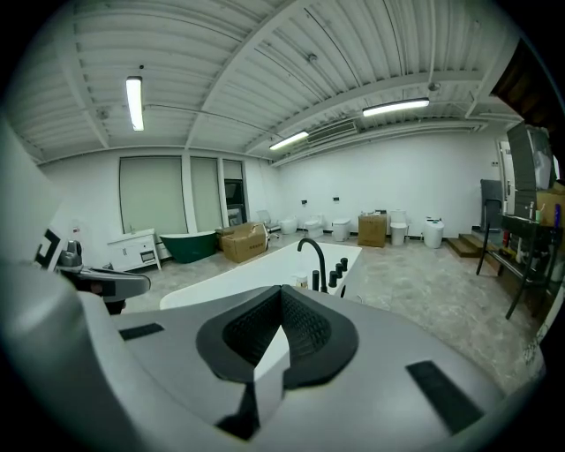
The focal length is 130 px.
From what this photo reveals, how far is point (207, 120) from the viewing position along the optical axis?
2063 millimetres

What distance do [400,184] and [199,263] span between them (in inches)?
193.04

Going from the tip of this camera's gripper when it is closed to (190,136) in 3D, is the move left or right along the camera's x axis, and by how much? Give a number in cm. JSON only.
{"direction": "left", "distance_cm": 200.1}

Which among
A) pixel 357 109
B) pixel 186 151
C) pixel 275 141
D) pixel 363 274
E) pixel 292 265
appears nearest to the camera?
pixel 292 265

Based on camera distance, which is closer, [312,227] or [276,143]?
[276,143]

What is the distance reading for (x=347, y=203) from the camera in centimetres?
358.4

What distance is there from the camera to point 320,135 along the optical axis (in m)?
2.940

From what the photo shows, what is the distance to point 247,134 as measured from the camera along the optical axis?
9.960 feet

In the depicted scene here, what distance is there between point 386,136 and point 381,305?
3621mm

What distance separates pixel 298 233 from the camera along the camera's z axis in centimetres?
449.8

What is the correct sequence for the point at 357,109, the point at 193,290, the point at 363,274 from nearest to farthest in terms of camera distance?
the point at 193,290
the point at 363,274
the point at 357,109

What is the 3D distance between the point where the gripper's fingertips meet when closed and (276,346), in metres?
0.477

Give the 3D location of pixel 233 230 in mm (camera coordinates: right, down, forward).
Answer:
(-1181, 124, 3045)

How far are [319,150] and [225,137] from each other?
2579 mm

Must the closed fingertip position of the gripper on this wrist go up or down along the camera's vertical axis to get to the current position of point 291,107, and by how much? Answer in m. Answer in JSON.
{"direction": "up", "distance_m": 2.376}

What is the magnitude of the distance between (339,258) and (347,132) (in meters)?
3.059

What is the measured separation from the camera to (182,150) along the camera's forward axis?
269.6 cm

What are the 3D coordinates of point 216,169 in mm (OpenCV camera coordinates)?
(-1980, -1652, 3561)

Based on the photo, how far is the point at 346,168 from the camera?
340.2 cm

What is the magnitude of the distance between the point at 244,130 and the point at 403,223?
435.8cm

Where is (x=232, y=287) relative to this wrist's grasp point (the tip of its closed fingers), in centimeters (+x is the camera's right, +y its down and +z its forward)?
(-38.2, 41.9, 82.8)

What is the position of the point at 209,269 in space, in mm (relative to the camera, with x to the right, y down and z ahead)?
(-1349, 806, 2201)

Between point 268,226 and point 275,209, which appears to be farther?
point 275,209

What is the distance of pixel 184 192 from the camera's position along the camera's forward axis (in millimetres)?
2859

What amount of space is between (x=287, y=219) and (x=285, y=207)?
0.666 metres

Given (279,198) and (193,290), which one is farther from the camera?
(279,198)

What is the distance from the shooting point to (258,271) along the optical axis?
1.123 meters
